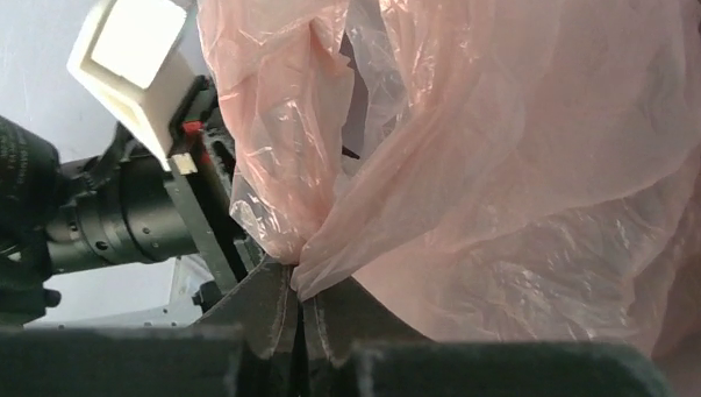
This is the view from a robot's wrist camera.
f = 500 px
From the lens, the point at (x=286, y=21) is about 105 mm away.
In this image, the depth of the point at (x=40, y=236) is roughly 223 mm.
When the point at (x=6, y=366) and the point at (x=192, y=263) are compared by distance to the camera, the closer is the point at (x=6, y=366).
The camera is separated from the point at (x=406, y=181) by 105 mm.
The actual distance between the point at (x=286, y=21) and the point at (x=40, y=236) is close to 185 mm.
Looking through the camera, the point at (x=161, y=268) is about 901 mm away.
